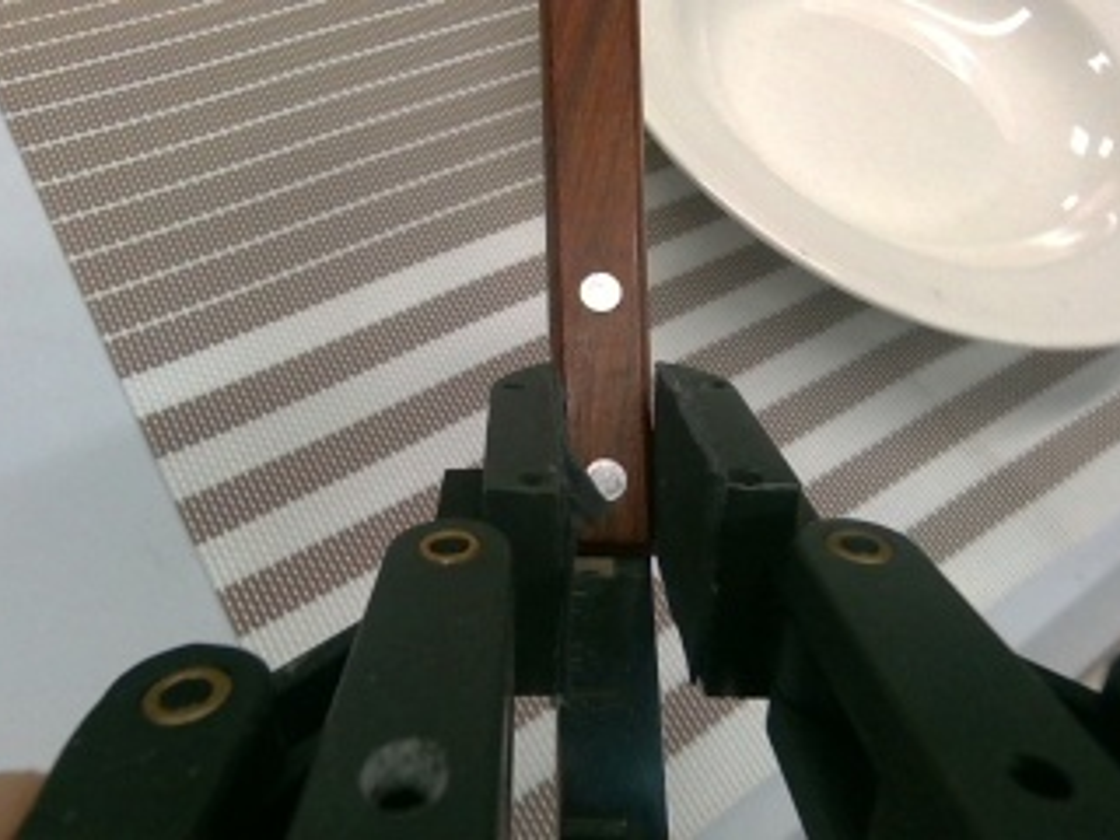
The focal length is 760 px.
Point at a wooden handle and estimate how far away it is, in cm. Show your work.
Location: (593, 43)
Opposite edges: (552, 277), (643, 275)
Apparent size = √((643 − 552)² + (277 − 275)²) = 91 px
Physical size ≈ 1.2 cm
Depth = focal length × physical size ÷ apparent size = 760 × 1.2 ÷ 91 = 10.0 cm
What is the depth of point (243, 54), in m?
0.23
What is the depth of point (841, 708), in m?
0.07
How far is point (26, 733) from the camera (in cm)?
14.8
